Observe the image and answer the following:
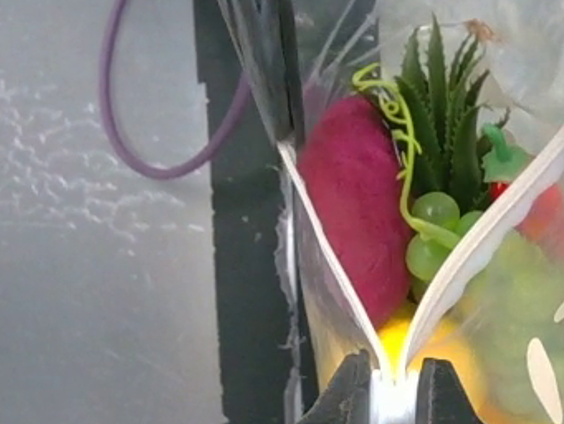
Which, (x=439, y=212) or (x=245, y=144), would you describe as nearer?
(x=439, y=212)

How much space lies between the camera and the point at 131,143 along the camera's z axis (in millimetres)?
536

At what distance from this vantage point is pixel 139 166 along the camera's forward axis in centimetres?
52.9

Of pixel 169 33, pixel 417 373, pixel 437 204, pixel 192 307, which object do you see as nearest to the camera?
pixel 417 373

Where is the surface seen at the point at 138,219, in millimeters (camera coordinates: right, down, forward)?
(-96, 6, 527)

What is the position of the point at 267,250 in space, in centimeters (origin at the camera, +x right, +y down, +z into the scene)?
(-0.8, 2.6, 49.0)

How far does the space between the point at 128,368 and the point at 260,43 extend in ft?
1.433

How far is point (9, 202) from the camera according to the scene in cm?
56.2

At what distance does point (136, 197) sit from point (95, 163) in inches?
1.60

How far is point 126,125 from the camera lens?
0.539 m

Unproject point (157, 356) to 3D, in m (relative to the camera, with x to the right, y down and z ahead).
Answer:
(-0.082, 0.099, 0.509)

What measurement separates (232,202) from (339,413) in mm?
402

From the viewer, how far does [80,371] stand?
527 millimetres

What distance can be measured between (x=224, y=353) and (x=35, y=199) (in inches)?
7.05

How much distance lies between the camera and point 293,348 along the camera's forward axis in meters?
0.475

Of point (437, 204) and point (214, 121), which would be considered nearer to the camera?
point (437, 204)

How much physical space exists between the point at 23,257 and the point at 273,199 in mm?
188

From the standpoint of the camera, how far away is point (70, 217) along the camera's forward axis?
544mm

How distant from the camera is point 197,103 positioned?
0.523 metres

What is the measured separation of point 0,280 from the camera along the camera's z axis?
0.557m

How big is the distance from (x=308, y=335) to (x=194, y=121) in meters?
0.167

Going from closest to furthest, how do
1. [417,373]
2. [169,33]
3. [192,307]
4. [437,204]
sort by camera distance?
[417,373] < [437,204] < [192,307] < [169,33]
